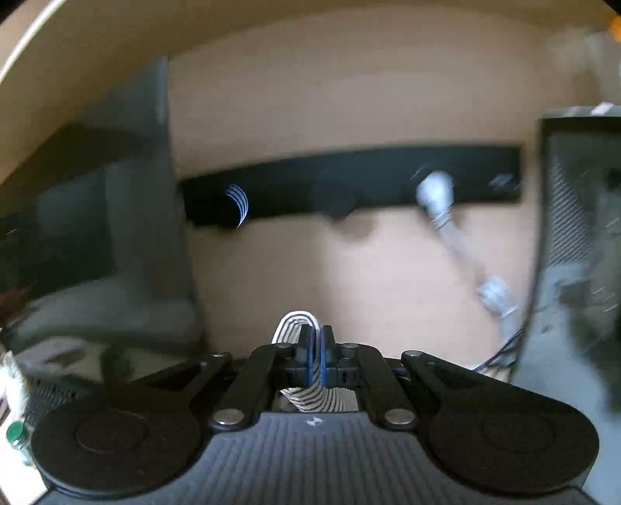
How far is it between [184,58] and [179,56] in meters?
0.015

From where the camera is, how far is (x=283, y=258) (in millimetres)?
421

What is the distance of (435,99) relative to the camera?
30.1 cm

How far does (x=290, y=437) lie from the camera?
0.050 m

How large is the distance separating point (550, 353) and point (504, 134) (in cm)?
29.1

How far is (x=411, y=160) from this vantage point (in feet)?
1.057

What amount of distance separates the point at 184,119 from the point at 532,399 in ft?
1.586

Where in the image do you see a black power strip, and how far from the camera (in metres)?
[349,190], 0.340 metres

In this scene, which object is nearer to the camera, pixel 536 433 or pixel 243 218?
pixel 536 433

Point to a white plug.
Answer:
(435,190)

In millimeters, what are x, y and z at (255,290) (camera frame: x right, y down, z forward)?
(-97, 40, 447)

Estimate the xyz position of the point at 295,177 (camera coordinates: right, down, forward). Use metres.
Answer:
(-0.027, -0.112, 0.357)

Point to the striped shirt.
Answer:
(295, 323)

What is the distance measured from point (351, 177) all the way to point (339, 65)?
15.7 cm

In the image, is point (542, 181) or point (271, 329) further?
point (271, 329)

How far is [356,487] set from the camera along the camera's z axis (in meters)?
0.037

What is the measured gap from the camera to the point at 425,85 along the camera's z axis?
0.298m

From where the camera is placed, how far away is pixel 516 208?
333 mm

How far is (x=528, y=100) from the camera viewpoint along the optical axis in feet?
0.879

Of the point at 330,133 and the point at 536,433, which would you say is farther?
the point at 330,133
